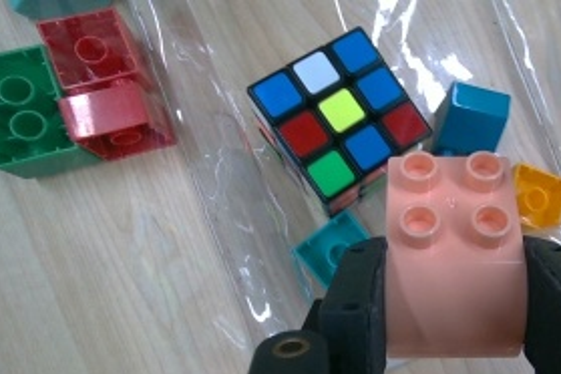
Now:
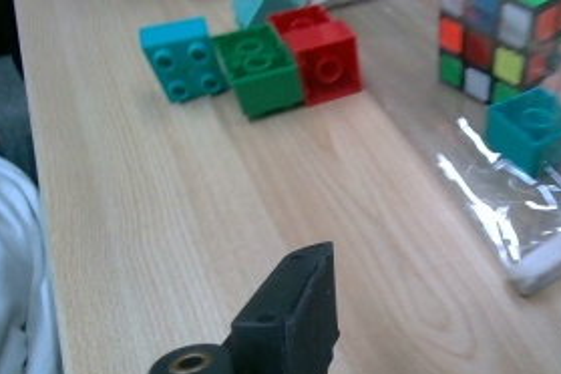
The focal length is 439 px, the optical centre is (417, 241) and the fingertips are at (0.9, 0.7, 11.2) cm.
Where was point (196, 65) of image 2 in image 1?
out of view
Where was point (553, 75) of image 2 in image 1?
[363, 204]
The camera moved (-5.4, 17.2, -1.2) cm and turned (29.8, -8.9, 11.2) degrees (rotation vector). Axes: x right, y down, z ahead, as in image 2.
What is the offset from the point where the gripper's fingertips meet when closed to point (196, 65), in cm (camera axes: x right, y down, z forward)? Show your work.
In image 1: out of view, so can't triangulate
Depth ~ 21.9 cm
Right of the camera ~ -11.2 cm
Down from the camera ~ -8.9 cm
From the fingertips = (right, down, depth) - fingertips = (-11.2, -8.9, 21.9) - (0.9, 0.7, 11.2) = (-12.1, -9.6, 10.7) cm
Between the fingers? no
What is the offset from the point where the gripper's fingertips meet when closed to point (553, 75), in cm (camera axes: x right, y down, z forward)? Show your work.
In image 1: (363, 204)
Lens distortion: small
With the camera's turn undone = (363, 204) rotated by (-29.8, 8.9, -11.2) degrees = (448, 450)
Parallax in y = 450 - 75 = 375 px
Pixels from centre = 450 - 241 = 209 px
Depth = (focal length * move down - pixels from centre * move ahead) / parallax = (439 * 17.2 - 209 * (-1.2)) / 375 = (7550.8 - (-250.8)) / 375 = 7801.6 / 375 = 20.8 cm
Right of the camera = (x - centre x) * depth / focal length = (553 - 417) * 20.8 / 439 = 6.4 cm
Down from the camera = (y - centre y) * depth / focal length = (75 - 241) * 20.8 / 439 = -7.9 cm
From the fingertips = (right, down, depth) - fingertips = (6.4, -7.9, 20.8) - (0.9, 0.7, 11.2) = (5.5, -8.6, 9.6) cm
Between the fingers? no
